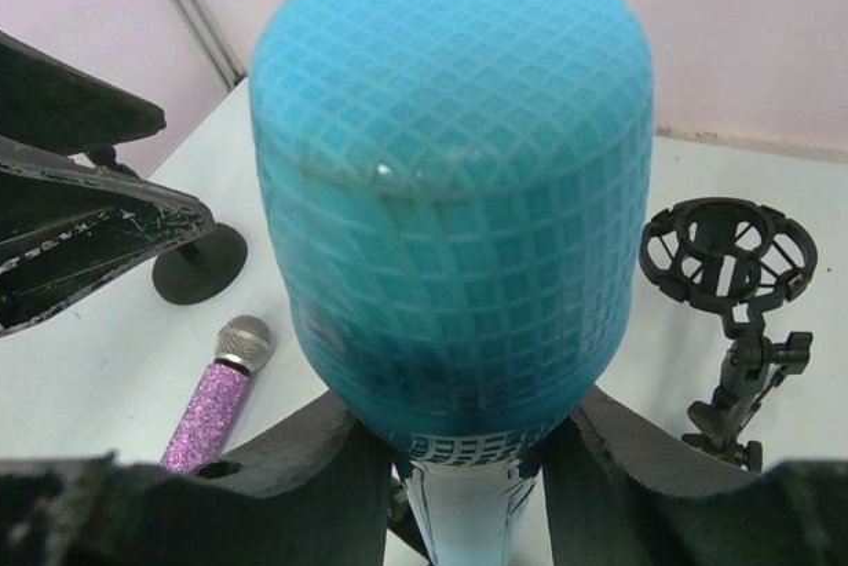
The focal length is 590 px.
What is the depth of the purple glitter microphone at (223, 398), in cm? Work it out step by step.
Real size ≈ 4.4 cm
Edges: (197, 386), (243, 407)
Size in pixels = sqrt((243 - 197)^2 + (407 - 386)^2) = 51 px
Distance = focal length * real size / size in pixels = 590 * 4.4 / 51 = 50.9 cm
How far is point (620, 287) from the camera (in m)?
0.076
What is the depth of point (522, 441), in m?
0.092
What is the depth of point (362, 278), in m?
0.063
